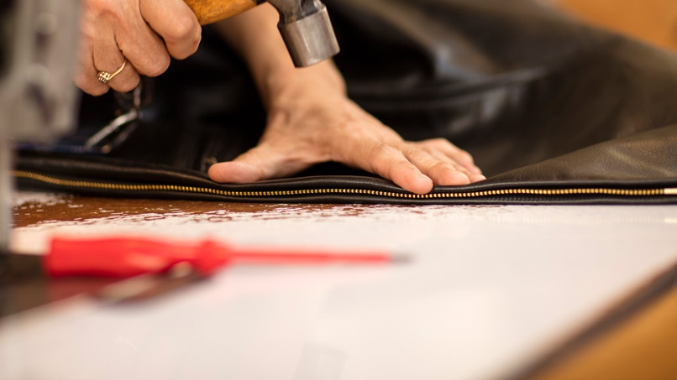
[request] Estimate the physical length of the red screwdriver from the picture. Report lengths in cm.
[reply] 17.4 cm
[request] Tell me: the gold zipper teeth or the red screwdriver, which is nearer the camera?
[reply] the red screwdriver
